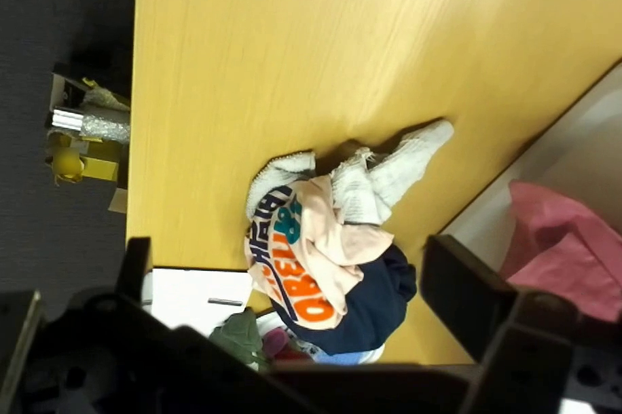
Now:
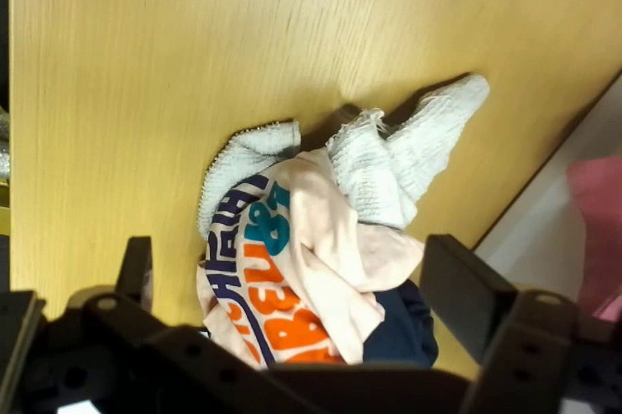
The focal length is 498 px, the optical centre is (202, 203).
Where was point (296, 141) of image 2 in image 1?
[312, 166]
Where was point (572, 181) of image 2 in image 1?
[511, 192]
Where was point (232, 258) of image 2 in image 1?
[265, 240]
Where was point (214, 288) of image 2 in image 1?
[254, 255]
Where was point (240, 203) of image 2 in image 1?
[273, 205]
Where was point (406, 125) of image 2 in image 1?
[387, 160]
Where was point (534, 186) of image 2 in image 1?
[493, 186]
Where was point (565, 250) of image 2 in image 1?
[502, 237]
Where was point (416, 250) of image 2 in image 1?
[386, 240]
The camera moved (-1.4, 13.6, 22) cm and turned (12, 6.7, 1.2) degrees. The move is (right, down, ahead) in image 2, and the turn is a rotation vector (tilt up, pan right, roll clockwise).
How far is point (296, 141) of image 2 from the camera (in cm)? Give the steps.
Same point in image 1: (312, 166)
Lens distortion: small
Corrected for the turn = (312, 166) rotated by (-12, -6.7, -1.2) degrees = (253, 269)
Shift in y = 269 − 141 = 128 px
Pixels from centre = 269 − 203 = 66 px
Depth = (focal length × move down − pixels from centre × move ahead) ÷ shift = (498 × 13.6 − 66 × 22) ÷ 128 = (6772.8 − 1452) ÷ 128 = 5320.8 ÷ 128 = 41.6 cm
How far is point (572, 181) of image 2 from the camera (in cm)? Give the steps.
Same point in image 1: (511, 192)
Lens distortion: small
Corrected for the turn = (511, 192) rotated by (-12, -6.7, -1.2) degrees = (440, 289)
Shift in x = 440 − 572 = -132 px
Pixels from centre = 440 − 202 = 238 px
Depth = (focal length × move right − pixels from centre × move ahead) ÷ shift = (498 × (-1.4) − 238 × 22) ÷ (-132) = (-697.2 − 5236) ÷ (-132) = -5933.2 ÷ (-132) = 44.9 cm
